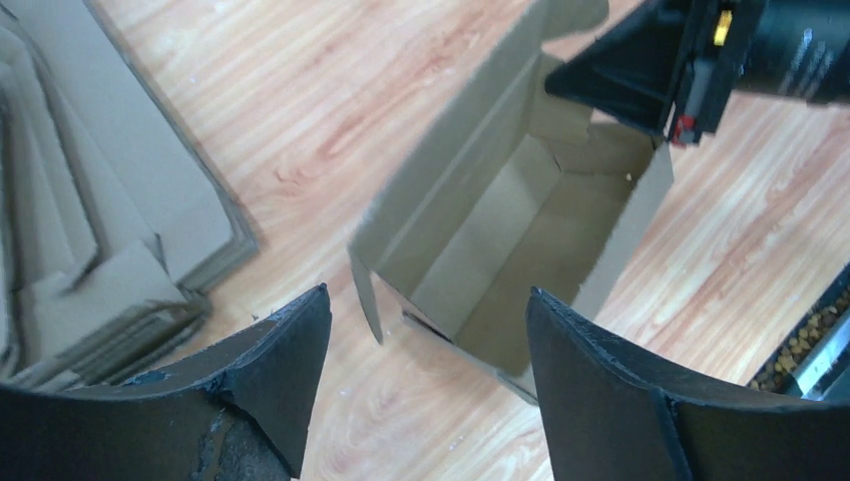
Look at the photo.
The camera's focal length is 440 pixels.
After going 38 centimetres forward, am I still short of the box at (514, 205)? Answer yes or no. No
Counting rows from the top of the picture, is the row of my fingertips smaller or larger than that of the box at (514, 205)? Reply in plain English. The row number is larger for the fingertips.
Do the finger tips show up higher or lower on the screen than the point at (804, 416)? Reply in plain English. The finger tips are higher in the image.
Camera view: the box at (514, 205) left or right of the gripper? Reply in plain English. The lateral correction needed for the box at (514, 205) is to the right.
